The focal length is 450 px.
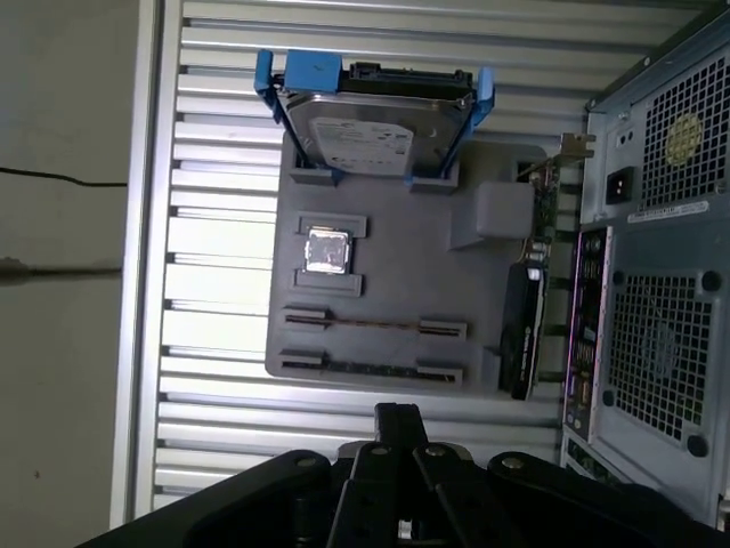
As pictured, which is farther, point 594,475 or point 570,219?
point 570,219

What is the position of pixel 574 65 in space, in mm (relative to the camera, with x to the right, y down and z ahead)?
(174, -177, 372)

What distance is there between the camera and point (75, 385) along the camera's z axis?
1.185m

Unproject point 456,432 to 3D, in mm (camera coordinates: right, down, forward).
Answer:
(76, 128, 375)

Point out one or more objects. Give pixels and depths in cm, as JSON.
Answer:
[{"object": "ram", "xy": [370, 368], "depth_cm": 36.7}, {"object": "blue bracket", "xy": [314, 71], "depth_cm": 21.6}, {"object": "square processor chip", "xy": [329, 250], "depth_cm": 35.7}, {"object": "expansion card", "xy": [520, 331], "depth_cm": 30.0}, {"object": "grey holder block", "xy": [388, 204], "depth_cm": 36.7}]

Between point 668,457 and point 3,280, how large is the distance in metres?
0.606

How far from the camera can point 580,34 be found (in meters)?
0.371

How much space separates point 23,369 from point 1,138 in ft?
2.011

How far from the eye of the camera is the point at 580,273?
0.358 meters

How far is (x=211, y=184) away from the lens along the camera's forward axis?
1.236ft

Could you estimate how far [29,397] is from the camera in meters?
1.193

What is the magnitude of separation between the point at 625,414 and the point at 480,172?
8.05 inches

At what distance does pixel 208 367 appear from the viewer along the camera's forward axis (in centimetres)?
37.9

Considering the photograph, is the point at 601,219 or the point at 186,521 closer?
the point at 186,521

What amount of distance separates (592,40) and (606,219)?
16.2 centimetres

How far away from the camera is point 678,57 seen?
0.266 m

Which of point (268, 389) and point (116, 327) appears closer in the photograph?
point (268, 389)

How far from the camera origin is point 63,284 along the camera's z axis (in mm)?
1178
